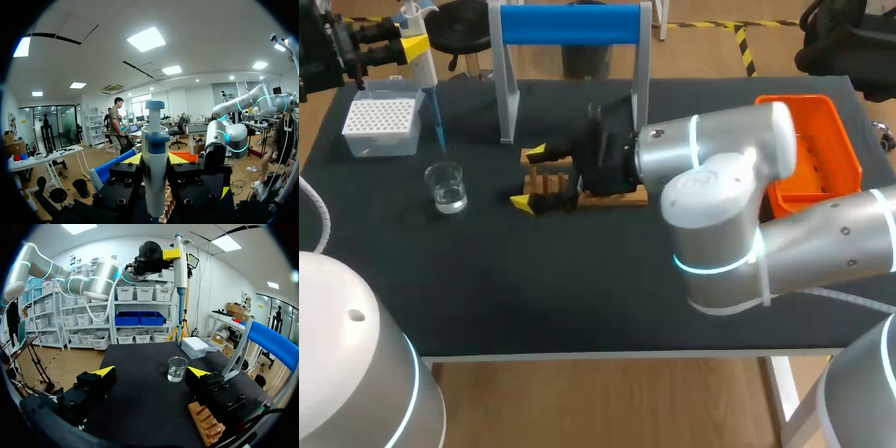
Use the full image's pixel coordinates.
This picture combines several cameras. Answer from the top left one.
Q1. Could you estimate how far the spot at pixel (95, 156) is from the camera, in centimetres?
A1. 272.1

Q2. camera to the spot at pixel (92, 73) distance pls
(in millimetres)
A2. 2422

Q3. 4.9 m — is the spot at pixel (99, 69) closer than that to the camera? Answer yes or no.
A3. yes

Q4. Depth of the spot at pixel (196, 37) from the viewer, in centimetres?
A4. 142.5

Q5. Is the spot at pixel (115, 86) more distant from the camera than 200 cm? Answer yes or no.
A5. yes

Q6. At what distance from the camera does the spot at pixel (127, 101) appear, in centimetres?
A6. 640.7

